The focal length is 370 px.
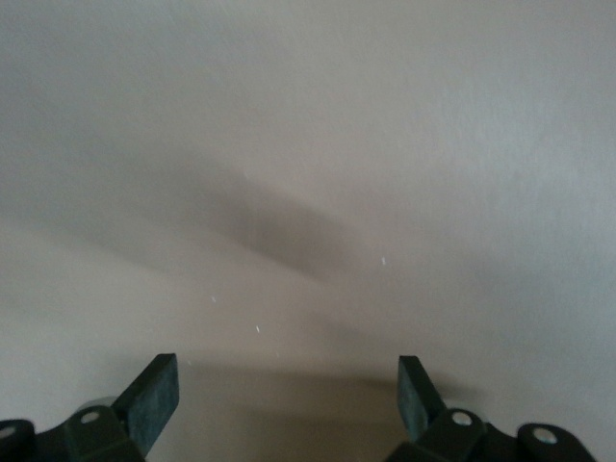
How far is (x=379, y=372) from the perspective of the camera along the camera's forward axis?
0.847 feet

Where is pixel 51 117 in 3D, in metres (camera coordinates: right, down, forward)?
(-0.147, -0.066, 0.209)

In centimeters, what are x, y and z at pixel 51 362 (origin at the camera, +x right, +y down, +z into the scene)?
(-19.1, 9.4, 27.2)

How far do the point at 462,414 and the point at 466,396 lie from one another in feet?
0.596

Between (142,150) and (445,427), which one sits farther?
(142,150)

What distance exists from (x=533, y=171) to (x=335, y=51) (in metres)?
0.126

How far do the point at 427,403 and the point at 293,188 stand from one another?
0.448 ft

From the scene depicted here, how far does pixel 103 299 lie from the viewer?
0.250 m

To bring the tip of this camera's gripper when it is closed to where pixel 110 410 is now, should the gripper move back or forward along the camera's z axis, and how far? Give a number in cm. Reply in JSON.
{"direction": "back", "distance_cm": 5.5}

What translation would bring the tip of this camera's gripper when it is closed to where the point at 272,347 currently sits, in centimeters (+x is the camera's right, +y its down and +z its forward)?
(-1.6, 1.5, 9.2)

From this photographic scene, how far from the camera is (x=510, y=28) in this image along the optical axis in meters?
0.181

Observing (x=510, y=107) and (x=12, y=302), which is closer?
(x=510, y=107)

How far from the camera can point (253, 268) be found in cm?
23.5

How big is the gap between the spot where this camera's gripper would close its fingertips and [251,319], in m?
0.090

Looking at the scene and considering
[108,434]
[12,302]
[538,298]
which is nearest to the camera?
[108,434]

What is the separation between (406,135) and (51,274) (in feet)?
0.794

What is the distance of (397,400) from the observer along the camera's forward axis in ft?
0.482

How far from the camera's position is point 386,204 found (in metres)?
0.216

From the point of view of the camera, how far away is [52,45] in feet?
0.643

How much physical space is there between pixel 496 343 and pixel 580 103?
0.493 ft

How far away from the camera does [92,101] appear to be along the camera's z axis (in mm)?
205

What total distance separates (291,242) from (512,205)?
13.0cm

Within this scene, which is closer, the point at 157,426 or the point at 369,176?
the point at 157,426

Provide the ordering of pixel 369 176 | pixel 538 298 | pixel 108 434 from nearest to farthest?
pixel 108 434 < pixel 369 176 < pixel 538 298

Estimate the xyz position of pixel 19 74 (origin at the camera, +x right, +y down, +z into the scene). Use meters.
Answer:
(-0.159, -0.088, 0.202)

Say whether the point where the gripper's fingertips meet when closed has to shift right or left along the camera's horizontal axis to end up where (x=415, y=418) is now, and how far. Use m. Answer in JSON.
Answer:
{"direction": "right", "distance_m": 0.045}

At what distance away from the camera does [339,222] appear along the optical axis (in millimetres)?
222
